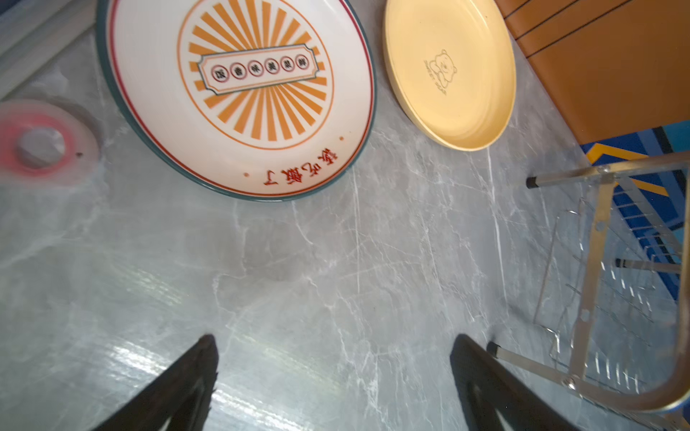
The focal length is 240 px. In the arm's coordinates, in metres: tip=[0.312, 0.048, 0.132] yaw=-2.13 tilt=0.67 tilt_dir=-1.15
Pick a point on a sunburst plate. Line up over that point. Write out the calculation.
Sunburst plate: at (239, 89)
Going straight down, the gripper lands at: (275, 285)
Gap right in the picture ≈ -0.033 m
Gap up in the picture ≈ 0.150 m
Picture right, in the arm's axes = (cos(yaw), sin(yaw)) = (cos(-2.13), sin(-2.13)) = (-0.531, -0.848)
Picture up, in the arm's axes = (-sin(yaw), cos(yaw)) = (0.848, -0.531)
Move = gap right · picture right + gap up · picture up = -0.033 · (-0.531, -0.848) + 0.150 · (0.848, -0.531) = (0.145, -0.052) m
Goal = tip + move = (0.312, 0.048) + (0.145, -0.052) = (0.457, -0.004) m
Distance to move = √(0.145² + (-0.052)²) = 0.154 m
Already lined up (within 0.02 m)? 0.154 ≥ 0.02, so no
